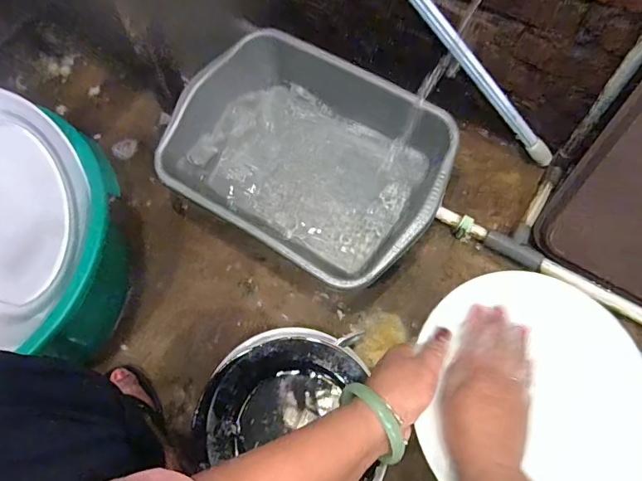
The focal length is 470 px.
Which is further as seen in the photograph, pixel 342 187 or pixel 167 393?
pixel 342 187

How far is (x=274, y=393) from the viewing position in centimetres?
61.5

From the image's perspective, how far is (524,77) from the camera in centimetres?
72.0

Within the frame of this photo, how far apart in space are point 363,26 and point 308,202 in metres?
0.328

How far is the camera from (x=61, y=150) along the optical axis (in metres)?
0.575

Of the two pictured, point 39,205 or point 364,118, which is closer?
point 39,205

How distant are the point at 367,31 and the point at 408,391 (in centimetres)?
64.2

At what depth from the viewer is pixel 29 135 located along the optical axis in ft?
1.773

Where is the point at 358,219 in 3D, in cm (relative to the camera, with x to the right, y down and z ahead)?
(6.1, -3.4, 75.1)

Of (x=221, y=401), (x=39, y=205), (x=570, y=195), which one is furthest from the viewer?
(x=570, y=195)

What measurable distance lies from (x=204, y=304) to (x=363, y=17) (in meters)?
0.551

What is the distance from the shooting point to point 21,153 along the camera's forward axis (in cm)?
52.8

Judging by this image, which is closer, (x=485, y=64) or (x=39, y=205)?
(x=39, y=205)

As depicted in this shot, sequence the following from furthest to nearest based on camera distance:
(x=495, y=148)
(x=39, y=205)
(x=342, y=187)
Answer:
(x=495, y=148)
(x=342, y=187)
(x=39, y=205)

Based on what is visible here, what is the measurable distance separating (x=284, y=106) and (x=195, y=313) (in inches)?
14.78

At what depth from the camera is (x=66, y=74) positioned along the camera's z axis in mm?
925

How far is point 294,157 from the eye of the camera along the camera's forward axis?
777mm

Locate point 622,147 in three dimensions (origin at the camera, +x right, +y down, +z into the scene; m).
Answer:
(0.386, -0.120, 0.598)

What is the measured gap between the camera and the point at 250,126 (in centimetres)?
80.0

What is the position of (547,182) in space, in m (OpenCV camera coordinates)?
(0.382, -0.099, 0.787)

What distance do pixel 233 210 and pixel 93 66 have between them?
19.00 inches

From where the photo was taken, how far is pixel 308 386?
61.9 cm

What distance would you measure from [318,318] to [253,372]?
0.480ft
